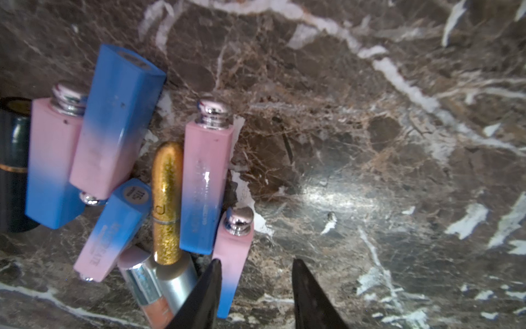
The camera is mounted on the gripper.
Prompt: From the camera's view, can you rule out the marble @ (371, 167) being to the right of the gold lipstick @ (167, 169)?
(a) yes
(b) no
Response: b

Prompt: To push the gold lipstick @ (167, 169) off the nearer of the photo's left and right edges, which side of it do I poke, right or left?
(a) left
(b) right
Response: b

